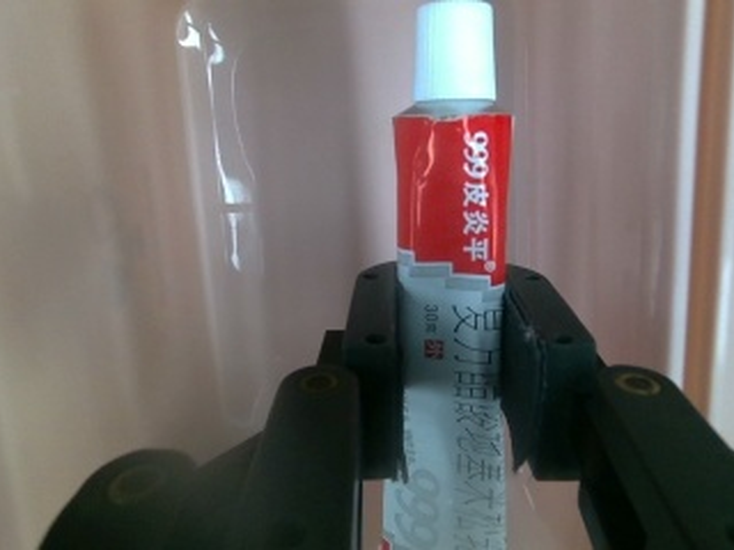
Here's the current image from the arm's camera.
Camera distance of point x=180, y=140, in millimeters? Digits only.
219
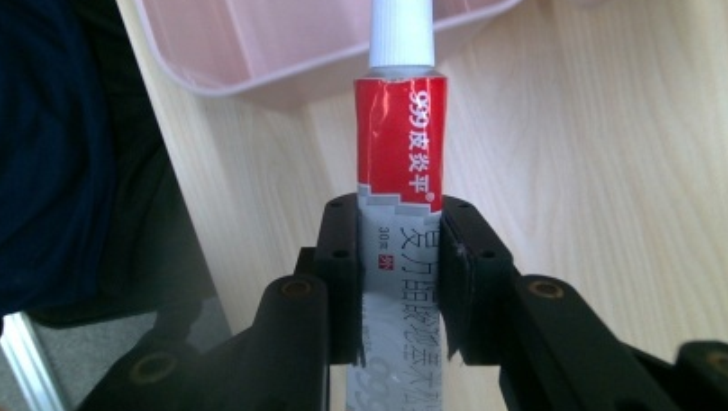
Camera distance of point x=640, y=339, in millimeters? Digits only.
299
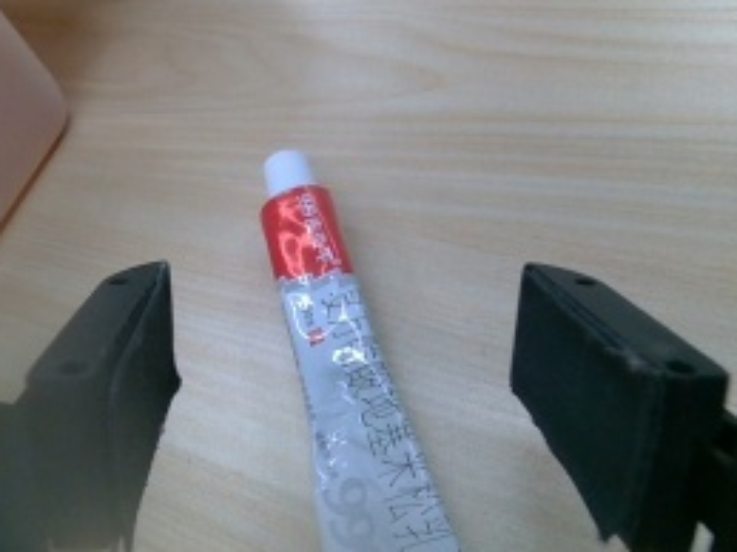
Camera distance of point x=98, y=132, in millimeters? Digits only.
226
